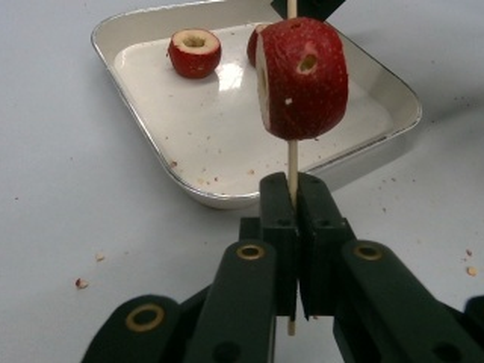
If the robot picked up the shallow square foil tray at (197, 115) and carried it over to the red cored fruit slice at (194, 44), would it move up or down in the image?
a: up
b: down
a
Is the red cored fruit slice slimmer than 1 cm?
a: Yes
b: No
b
